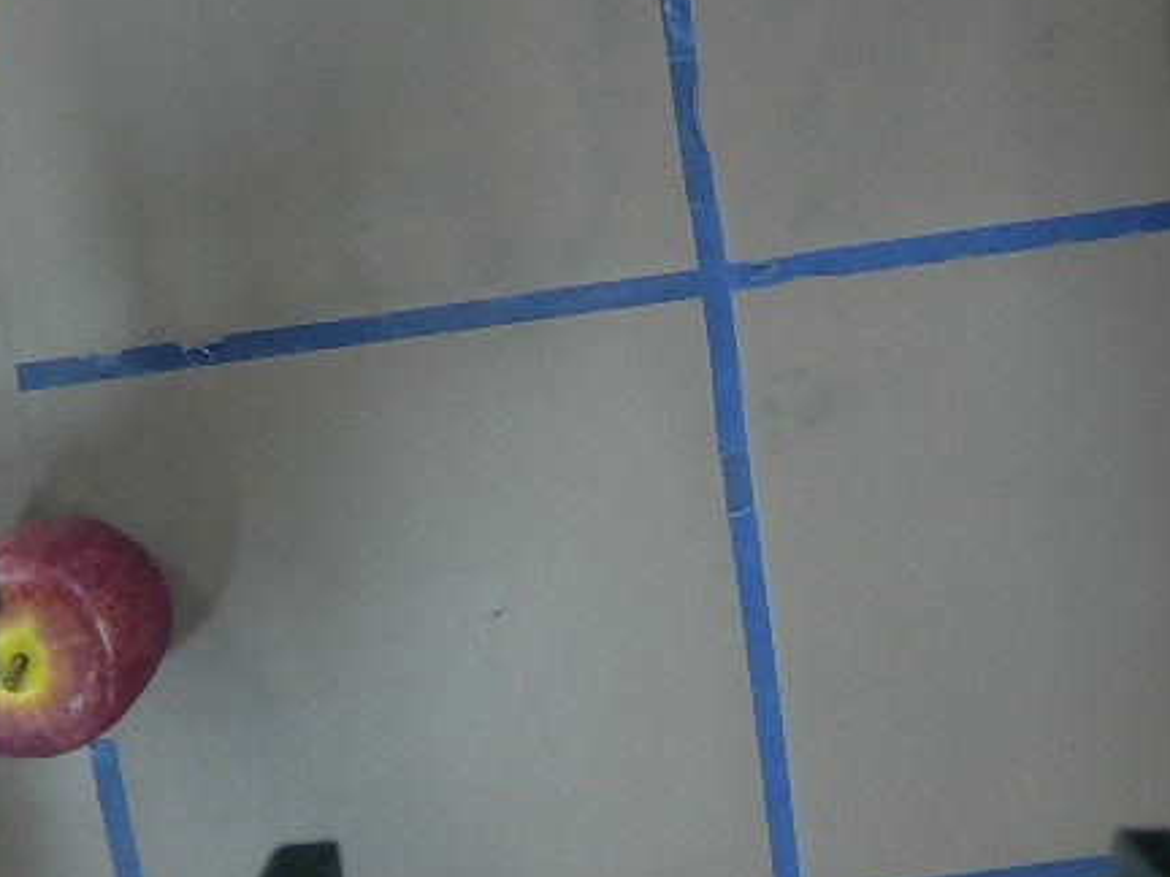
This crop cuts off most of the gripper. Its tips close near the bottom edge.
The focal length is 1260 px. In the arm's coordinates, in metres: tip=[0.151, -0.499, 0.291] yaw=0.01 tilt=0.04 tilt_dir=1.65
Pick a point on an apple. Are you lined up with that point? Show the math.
Apple: pixel (82, 626)
Spot straight below the gripper: (664, 514)
Error right in the image ≈ -0.184 m
Error up in the image ≈ -0.022 m
Image right, in the arm's axes = (cos(yaw), sin(yaw)) = (cos(0.01), sin(0.01)) = (1.000, 0.010)
Image up, in the arm's axes = (-sin(yaw), cos(yaw)) = (-0.010, 1.000)
Move = error right · image right + error up · image up = -0.184 · (1.000, 0.010) + (-0.022) · (-0.010, 1.000) = (-0.184, -0.024) m
New position = tip + move = (0.151, -0.499) + (-0.184, -0.024) = (-0.033, -0.523) m
Length of the move = √((-0.184)² + (-0.024)²) = 0.186 m
Lined up (within 0.02 m)? 0.186 ≥ 0.02, so no
